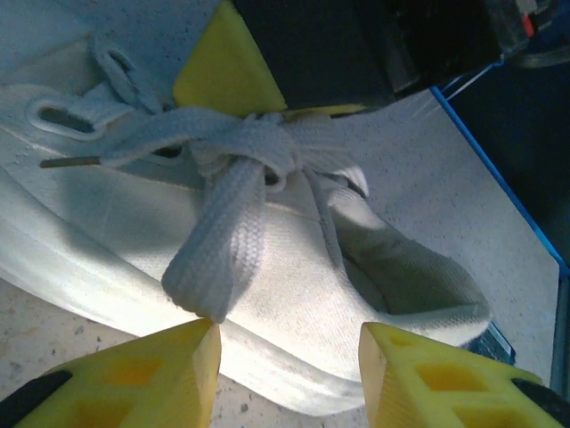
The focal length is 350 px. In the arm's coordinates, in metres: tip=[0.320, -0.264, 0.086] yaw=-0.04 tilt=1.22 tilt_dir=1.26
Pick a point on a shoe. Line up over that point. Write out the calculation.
Shoe: at (288, 253)
Spot straight below the gripper: (184, 386)
Gap right in the image ≈ -0.001 m
Gap up in the image ≈ 0.027 m
Image right, in the arm's axes = (cos(yaw), sin(yaw)) = (cos(-0.04), sin(-0.04)) = (0.999, -0.040)
Image up, in the arm's axes = (-sin(yaw), cos(yaw)) = (0.040, 0.999)
Move = gap right × image right + gap up × image up = -0.001 × (0.999, -0.040) + 0.027 × (0.040, 0.999) = (0.000, 0.027) m
Goal = tip + move = (0.320, -0.264) + (0.000, 0.027) = (0.320, -0.237) m
Length of the move = √(0.000² + 0.027²) = 0.027 m
Lined up to begin with (within 0.02 m)? 0.027 ≥ 0.02, so no
